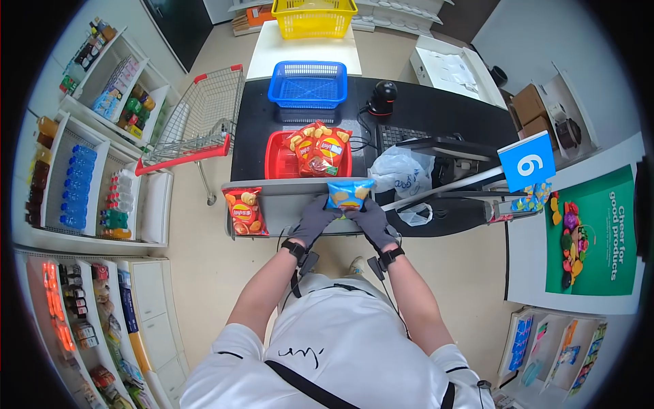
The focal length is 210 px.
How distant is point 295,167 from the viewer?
28.99 inches

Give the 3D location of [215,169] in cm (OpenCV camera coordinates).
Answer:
(-89.4, -29.8, 141.8)

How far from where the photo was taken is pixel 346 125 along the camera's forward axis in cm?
80.0

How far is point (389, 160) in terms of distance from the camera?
2.244 ft

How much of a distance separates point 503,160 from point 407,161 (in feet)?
1.135

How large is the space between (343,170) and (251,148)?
1.209 ft

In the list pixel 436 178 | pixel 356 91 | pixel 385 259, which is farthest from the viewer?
pixel 356 91

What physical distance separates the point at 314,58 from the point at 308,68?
0.104 meters

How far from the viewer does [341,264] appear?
1473 mm

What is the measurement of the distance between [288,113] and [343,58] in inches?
16.46

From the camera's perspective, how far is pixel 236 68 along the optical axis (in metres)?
1.016

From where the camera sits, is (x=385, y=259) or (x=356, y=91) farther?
(x=356, y=91)

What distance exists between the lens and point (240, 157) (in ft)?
2.450

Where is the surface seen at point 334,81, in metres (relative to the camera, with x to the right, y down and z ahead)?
(0.009, -0.564, 0.811)

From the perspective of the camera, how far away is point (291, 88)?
789 millimetres

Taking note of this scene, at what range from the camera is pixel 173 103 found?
138.7cm

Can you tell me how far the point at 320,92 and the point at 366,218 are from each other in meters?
0.581

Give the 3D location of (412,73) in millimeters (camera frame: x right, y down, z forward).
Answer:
(614, -1031, 1273)

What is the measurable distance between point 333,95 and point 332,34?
0.457m

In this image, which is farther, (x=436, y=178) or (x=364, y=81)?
(x=364, y=81)

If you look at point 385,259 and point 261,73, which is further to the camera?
point 261,73

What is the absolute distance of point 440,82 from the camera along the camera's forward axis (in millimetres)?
1049

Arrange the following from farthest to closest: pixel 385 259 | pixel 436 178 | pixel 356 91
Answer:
pixel 356 91 → pixel 436 178 → pixel 385 259
